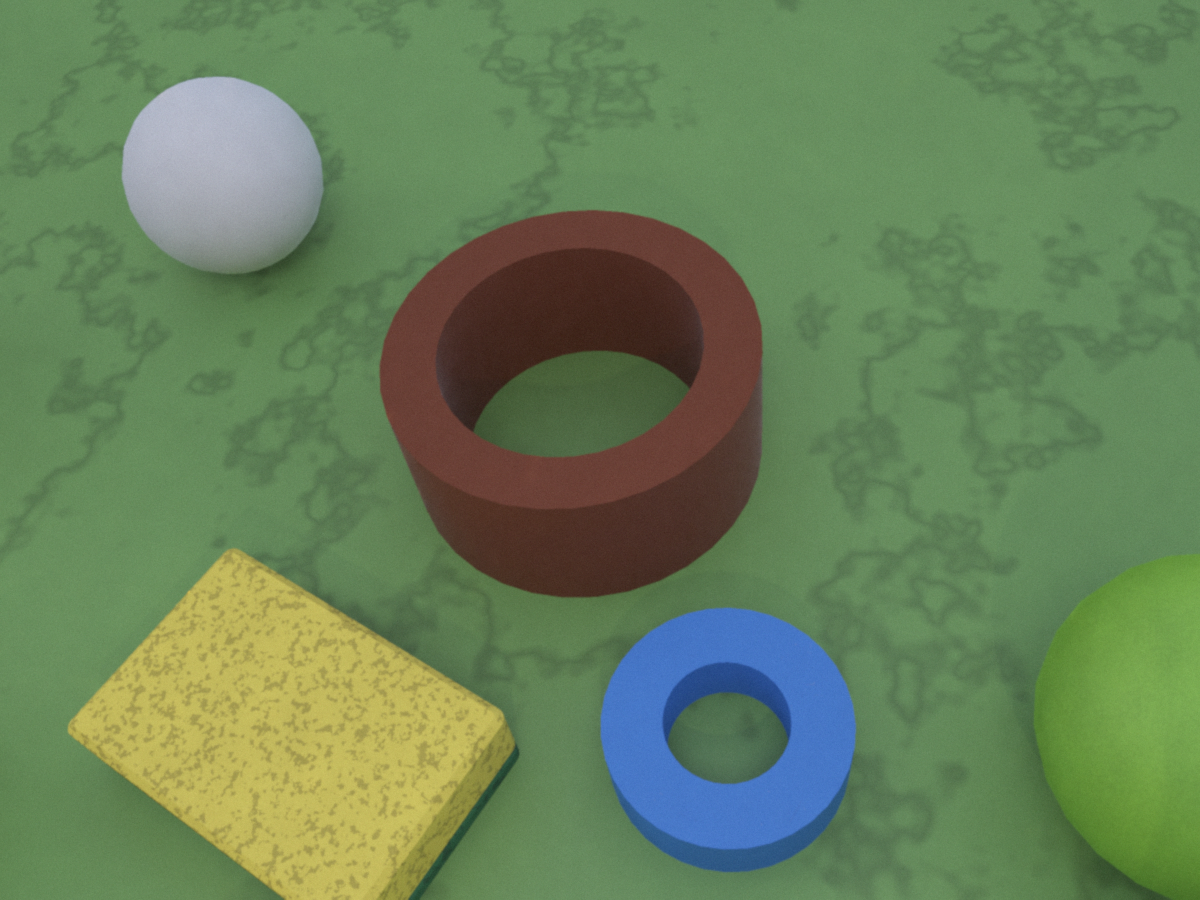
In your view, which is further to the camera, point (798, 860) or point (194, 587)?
point (194, 587)

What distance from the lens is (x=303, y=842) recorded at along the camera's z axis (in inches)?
11.09

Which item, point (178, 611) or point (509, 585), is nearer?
point (178, 611)

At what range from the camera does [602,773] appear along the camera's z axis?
12.27 inches

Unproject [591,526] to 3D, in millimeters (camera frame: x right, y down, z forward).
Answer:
(-2, 20, 311)

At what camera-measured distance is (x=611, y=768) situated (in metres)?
0.292

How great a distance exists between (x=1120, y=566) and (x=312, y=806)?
224 millimetres

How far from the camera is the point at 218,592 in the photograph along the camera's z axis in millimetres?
324

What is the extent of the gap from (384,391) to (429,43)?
23.0 cm

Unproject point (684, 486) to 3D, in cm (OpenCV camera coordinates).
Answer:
(2.2, 1.0, 31.1)

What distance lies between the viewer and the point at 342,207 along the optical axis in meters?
0.448

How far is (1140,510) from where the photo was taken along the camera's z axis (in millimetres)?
339

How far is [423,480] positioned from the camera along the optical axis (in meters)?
0.327

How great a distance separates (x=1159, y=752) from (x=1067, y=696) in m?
0.023

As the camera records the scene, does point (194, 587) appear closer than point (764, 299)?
Yes

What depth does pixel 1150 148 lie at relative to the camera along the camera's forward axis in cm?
42.1

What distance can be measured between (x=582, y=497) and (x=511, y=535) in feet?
0.086
